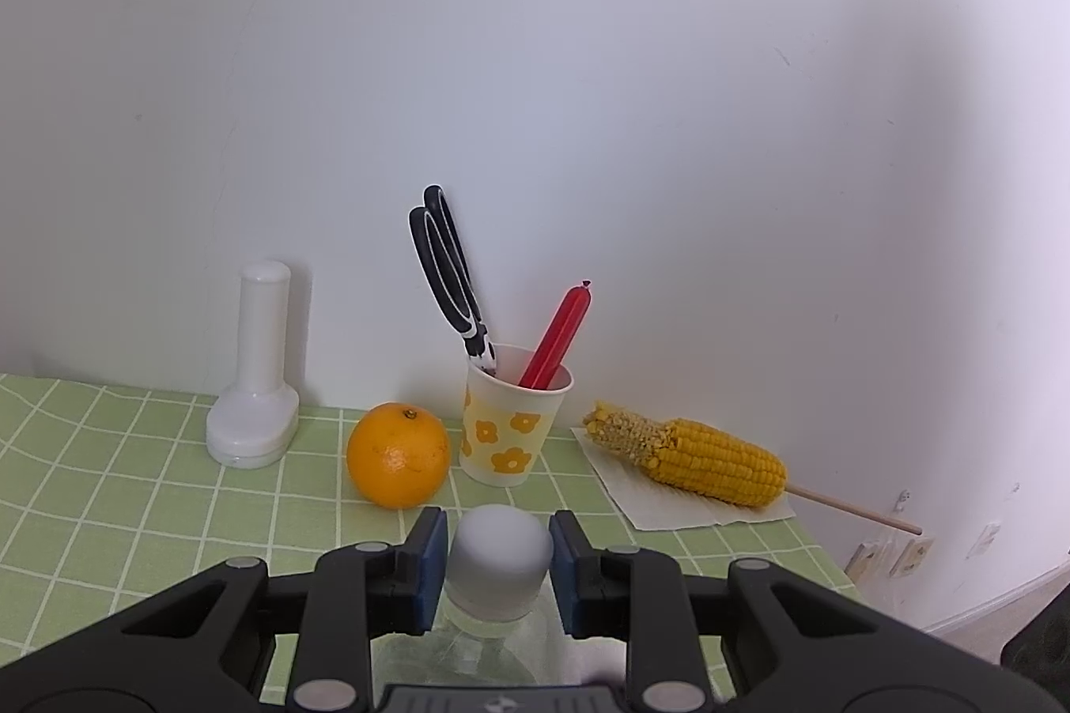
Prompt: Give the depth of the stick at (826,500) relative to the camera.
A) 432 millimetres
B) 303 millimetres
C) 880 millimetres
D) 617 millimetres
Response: D

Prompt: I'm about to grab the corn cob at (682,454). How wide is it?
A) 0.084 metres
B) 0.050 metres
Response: B

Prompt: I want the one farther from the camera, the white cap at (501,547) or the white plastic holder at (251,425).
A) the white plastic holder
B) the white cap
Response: A

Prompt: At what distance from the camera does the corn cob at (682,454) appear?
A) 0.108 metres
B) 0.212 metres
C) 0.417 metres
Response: C

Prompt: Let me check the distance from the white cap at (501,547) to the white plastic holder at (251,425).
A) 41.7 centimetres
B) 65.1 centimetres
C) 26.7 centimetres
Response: C

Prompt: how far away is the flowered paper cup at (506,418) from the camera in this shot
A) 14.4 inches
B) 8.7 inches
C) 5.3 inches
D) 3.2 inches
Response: A

